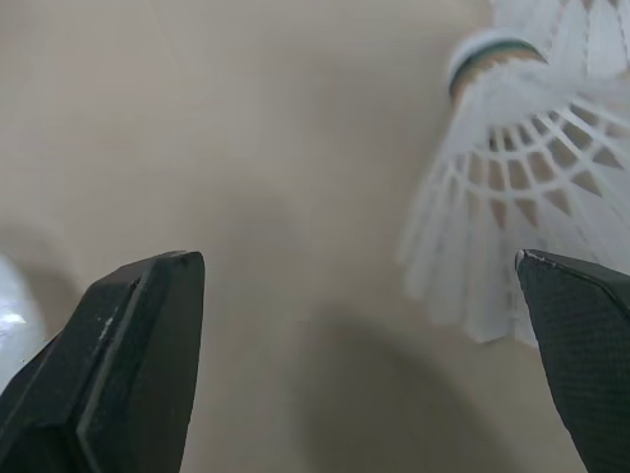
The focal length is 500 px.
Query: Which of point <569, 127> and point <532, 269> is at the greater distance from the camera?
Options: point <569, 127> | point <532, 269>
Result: point <569, 127>
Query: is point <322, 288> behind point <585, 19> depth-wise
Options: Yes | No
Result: No
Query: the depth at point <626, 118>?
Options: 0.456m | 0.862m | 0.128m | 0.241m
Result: 0.128m
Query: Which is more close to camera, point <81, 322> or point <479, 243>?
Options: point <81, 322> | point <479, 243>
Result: point <81, 322>
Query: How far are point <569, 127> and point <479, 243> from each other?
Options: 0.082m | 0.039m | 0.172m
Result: 0.039m
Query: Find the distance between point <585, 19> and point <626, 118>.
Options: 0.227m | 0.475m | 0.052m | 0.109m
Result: 0.052m
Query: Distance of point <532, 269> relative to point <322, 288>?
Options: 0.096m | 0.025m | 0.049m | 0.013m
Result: 0.049m
